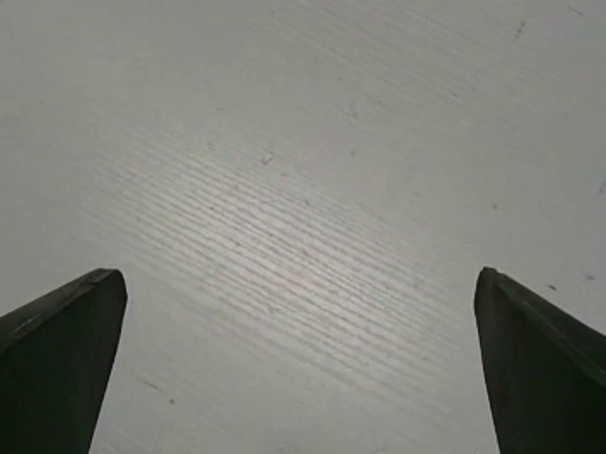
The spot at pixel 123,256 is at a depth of 34.2 centimeters.
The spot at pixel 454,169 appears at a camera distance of 36.3 centimeters.
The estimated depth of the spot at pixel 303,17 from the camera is 38.6 centimeters.
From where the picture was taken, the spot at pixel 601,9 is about 39.6 centimeters away.
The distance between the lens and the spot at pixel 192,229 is 34.8 centimeters.
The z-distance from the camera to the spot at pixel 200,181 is 35.5 centimeters.
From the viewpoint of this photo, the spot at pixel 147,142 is 36.0 centimeters away.
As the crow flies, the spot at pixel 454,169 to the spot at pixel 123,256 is 18.1 centimeters.
